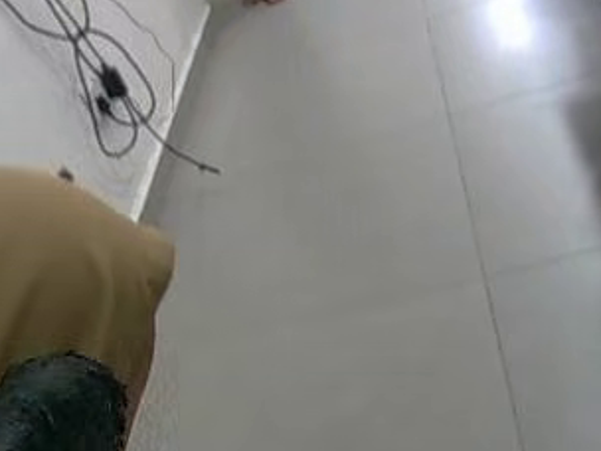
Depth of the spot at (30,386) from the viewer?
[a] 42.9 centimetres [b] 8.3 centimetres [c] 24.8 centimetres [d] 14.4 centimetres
b
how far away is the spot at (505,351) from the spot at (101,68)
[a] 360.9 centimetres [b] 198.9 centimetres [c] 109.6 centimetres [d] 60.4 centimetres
c
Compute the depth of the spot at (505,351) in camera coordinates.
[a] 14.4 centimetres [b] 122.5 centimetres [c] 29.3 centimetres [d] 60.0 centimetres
b
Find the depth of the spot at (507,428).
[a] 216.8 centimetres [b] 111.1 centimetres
b
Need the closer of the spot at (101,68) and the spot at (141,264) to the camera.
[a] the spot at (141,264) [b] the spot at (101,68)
a
